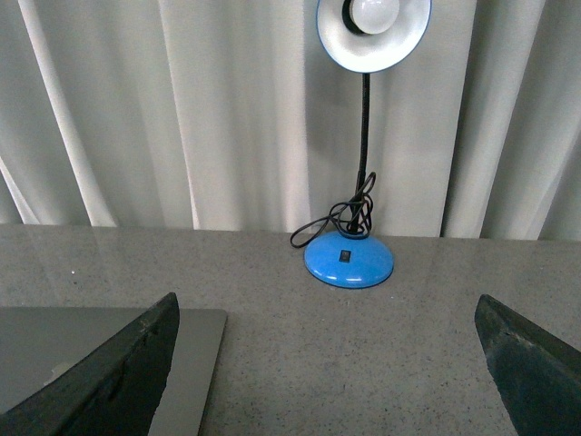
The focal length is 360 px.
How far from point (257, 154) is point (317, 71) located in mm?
168

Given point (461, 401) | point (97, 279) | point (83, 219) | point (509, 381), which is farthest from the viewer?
point (83, 219)

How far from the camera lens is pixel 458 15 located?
0.46m

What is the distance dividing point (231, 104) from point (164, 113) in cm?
11.3

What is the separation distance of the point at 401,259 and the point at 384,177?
0.444ft

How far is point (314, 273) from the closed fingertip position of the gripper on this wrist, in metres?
0.44

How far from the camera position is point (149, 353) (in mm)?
81

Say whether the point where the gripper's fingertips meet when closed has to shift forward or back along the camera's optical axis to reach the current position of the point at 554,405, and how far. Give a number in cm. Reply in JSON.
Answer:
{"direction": "back", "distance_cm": 2.7}

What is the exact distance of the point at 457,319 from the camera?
0.47 metres

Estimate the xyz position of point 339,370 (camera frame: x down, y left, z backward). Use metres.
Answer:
(0.164, -0.054, -0.399)

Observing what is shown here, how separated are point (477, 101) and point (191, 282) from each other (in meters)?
0.50

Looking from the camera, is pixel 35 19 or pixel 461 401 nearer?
pixel 461 401

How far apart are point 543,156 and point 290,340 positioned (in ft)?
1.56

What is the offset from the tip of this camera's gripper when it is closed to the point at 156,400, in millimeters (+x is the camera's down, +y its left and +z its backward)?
(21, 41, 13)

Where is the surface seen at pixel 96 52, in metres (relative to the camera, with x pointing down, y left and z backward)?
(-0.251, 0.287, -0.528)

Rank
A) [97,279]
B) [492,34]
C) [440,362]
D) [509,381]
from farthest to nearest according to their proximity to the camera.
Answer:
[97,279] → [492,34] → [440,362] → [509,381]

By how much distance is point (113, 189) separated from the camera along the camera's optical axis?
65.2cm

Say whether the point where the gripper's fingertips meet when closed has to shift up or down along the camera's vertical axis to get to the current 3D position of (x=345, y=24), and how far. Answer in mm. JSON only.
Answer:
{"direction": "up", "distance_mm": 233}

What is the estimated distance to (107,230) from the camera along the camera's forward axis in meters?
0.66

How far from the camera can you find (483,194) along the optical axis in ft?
1.94

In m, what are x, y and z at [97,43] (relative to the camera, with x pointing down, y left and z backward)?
(-0.262, 0.282, -0.522)

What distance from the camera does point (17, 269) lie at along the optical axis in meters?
0.56

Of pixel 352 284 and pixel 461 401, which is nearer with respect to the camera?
pixel 461 401

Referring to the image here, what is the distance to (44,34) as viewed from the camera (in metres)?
0.50

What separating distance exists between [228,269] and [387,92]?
0.35m

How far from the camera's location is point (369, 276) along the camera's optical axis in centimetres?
52.0

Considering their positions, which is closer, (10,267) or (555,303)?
(555,303)
